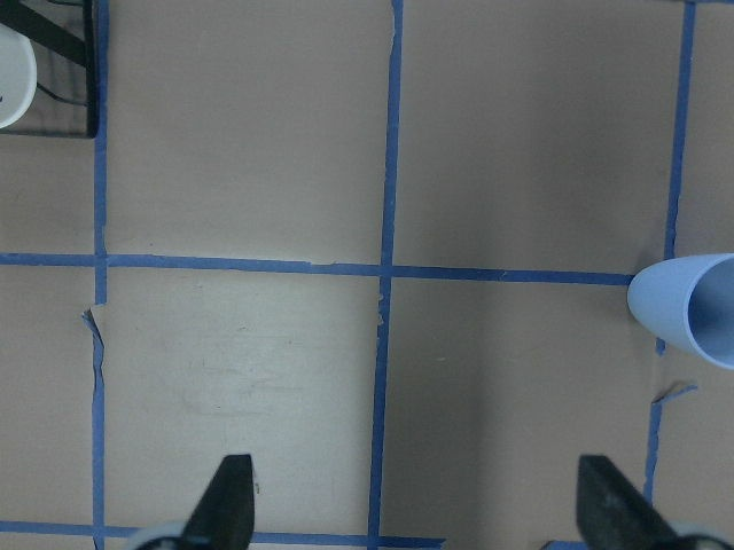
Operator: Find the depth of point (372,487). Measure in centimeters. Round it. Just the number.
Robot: 46
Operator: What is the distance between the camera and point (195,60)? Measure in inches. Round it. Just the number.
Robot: 17
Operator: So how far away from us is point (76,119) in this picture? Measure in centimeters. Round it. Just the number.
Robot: 43
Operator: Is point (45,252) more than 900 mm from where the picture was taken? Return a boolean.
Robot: False
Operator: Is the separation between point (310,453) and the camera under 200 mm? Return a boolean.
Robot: False
